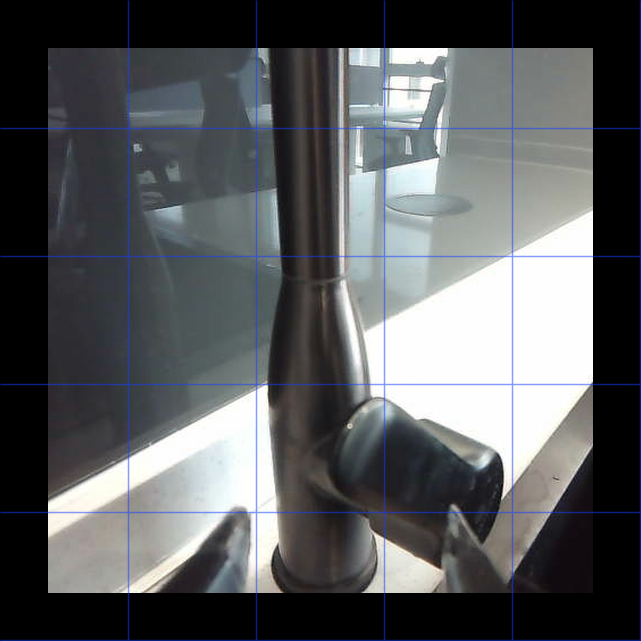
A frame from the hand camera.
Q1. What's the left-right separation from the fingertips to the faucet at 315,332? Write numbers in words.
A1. left: two centimetres

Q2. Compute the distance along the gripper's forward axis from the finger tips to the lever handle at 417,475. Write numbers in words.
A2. five centimetres

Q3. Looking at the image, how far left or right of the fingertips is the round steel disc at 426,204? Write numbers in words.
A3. right: three centimetres

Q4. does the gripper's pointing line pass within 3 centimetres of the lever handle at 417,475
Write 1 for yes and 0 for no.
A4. 0

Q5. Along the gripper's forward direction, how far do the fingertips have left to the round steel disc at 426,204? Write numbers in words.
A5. thirty-two centimetres

